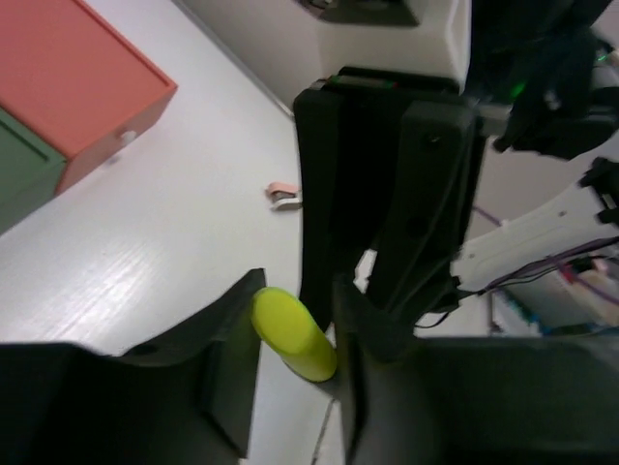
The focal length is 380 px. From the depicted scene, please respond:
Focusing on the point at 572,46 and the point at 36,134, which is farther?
the point at 36,134

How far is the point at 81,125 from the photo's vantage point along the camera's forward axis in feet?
1.207

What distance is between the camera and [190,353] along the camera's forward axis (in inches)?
2.76

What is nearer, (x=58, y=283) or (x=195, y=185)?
(x=58, y=283)

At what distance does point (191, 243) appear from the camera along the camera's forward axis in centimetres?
47.4

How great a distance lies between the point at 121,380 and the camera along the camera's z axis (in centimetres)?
4.4

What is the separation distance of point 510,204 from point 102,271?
2.517 ft

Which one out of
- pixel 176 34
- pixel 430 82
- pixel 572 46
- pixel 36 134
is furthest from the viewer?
pixel 176 34

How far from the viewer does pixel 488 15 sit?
165 mm

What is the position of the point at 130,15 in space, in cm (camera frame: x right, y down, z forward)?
(-28.5, -33.7, 58.4)

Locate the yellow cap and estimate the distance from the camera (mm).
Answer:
[291,329], 115 mm

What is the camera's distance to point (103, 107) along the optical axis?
1.292ft

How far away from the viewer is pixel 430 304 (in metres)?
0.188

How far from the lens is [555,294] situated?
36.85 inches

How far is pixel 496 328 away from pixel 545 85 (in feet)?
2.575

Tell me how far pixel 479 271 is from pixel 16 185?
517 mm

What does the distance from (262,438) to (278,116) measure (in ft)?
1.763

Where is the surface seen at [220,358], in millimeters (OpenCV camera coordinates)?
(-19, 25, 75)
